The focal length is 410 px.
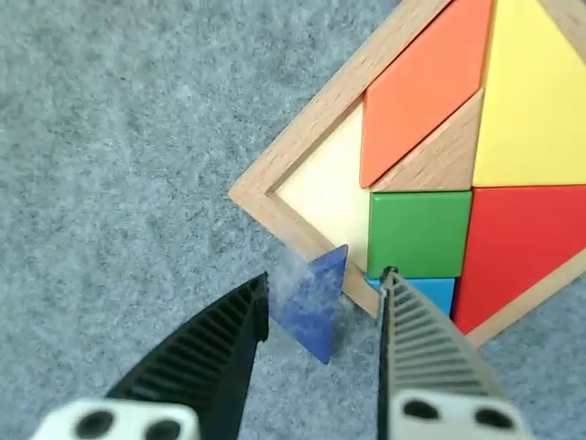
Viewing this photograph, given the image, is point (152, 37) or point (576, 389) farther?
point (576, 389)

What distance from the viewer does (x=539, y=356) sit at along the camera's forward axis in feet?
0.60

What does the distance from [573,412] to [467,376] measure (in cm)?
16.2

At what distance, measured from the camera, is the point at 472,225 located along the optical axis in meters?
0.15

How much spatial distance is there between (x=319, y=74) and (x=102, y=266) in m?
0.11

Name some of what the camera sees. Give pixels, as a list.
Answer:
- dark blue triangle [311,297]

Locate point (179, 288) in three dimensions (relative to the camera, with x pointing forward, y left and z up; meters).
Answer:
(0.173, 0.047, -0.028)

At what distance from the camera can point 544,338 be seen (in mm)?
178

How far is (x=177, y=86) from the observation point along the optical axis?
0.14 metres

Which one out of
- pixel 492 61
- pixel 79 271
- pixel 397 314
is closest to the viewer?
pixel 397 314

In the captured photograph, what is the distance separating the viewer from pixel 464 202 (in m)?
0.14

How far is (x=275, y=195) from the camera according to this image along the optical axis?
0.15 m

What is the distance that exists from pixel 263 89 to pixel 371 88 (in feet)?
0.12

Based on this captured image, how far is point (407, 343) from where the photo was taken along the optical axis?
0.304 ft

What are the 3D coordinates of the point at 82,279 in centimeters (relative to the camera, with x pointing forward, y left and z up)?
(17.2, 8.7, -2.4)

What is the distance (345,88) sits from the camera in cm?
13.1

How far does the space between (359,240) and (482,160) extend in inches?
2.01

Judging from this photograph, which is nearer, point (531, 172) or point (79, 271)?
point (531, 172)
